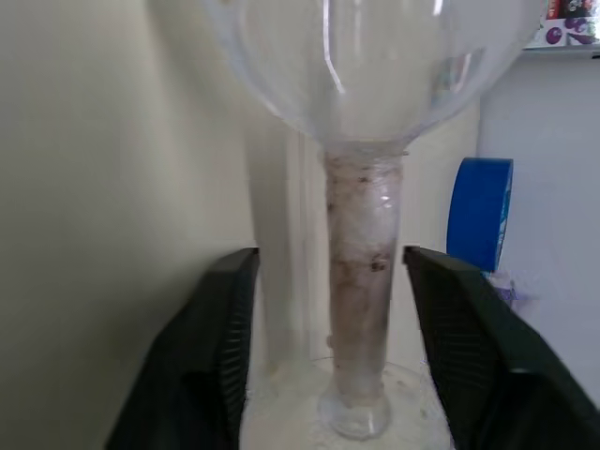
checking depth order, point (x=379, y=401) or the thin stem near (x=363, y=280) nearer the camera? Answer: Pretty sure it's the thin stem near (x=363, y=280).
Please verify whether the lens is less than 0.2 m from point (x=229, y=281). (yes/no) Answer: yes
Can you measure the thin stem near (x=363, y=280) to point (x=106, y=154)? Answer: roughly 0.06 m
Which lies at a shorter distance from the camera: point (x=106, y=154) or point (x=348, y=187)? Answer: Point (x=106, y=154) is closer.
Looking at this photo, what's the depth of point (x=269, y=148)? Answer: Roughly 0.11 m.
